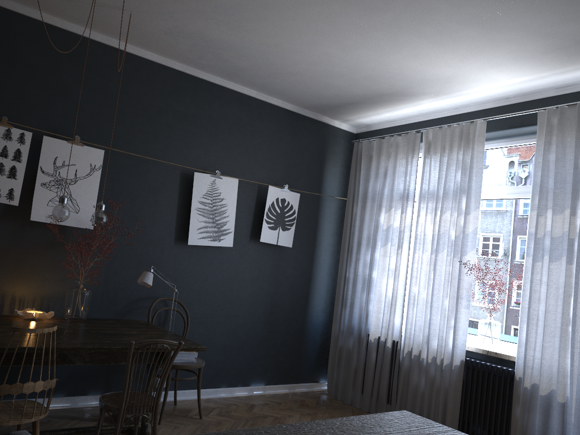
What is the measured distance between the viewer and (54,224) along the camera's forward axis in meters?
3.92

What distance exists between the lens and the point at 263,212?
511 centimetres

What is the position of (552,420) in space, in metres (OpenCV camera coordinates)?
(1.85, 1.38, 3.54)

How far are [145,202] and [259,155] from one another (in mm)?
1292

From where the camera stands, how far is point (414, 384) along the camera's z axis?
14.7ft

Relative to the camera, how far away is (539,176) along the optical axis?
3.88m

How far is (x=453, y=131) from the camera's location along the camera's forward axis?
4.54 metres

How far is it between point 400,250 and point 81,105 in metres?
3.10

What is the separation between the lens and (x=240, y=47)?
400 centimetres

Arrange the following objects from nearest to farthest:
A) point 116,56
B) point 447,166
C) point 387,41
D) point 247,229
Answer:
point 387,41 < point 116,56 < point 447,166 < point 247,229

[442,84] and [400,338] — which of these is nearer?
[442,84]

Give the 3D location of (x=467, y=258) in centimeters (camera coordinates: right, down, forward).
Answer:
(150, 28, 425)

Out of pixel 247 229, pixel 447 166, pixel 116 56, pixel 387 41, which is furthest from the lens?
pixel 247 229

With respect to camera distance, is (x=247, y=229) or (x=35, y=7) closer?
(x=35, y=7)

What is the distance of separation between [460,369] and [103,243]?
3138 millimetres

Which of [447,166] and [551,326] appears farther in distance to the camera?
[447,166]

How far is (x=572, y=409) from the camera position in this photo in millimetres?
3399

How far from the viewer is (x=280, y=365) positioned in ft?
17.2

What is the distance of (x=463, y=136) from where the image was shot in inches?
176

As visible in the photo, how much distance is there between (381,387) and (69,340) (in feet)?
9.60

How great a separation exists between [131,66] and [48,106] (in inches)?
30.7

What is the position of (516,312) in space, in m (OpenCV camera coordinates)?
(1.92, 0.74, 4.26)

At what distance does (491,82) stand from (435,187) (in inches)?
40.4
